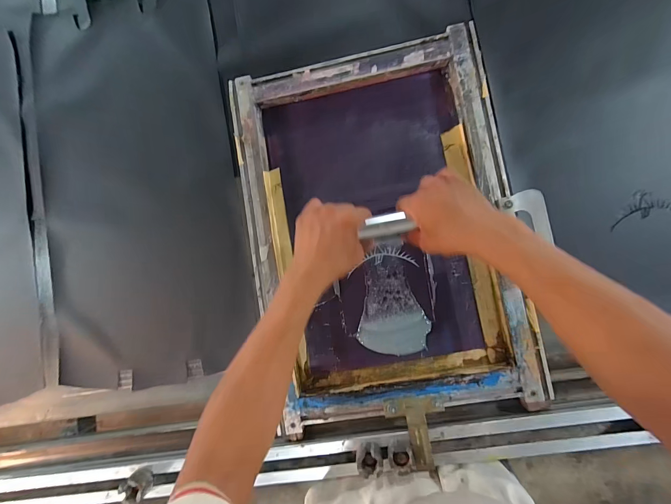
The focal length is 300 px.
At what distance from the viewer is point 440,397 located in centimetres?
43.5

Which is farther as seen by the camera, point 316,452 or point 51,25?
point 51,25

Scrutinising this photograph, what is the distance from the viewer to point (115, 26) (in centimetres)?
56.6

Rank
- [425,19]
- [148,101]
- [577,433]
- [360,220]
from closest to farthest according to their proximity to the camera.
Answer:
[360,220] < [577,433] < [425,19] < [148,101]

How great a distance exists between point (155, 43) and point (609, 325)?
30.14 inches

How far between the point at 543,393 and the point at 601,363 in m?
0.21

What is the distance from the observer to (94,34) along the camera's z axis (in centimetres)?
57.1

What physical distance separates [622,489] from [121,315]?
70.46 inches

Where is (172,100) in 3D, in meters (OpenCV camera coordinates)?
(-0.291, -0.271, 0.541)

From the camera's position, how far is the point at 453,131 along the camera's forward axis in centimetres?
47.8

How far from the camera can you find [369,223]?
372 millimetres

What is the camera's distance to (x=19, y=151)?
0.57 meters

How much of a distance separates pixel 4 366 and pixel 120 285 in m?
0.28

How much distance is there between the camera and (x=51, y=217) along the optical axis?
55.0 centimetres

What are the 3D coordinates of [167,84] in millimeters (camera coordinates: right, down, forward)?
(-303, -301, 544)

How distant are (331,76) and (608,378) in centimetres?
50.5

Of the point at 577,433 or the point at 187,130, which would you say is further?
the point at 187,130

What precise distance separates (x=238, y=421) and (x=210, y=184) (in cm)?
38.8

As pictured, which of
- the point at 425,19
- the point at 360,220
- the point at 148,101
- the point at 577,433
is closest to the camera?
the point at 360,220

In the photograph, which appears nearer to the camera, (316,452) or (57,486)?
(316,452)

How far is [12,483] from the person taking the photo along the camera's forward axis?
0.55 m

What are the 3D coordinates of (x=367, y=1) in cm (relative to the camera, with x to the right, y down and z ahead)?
(5.4, -42.5, 51.3)

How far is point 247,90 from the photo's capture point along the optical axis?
0.50m
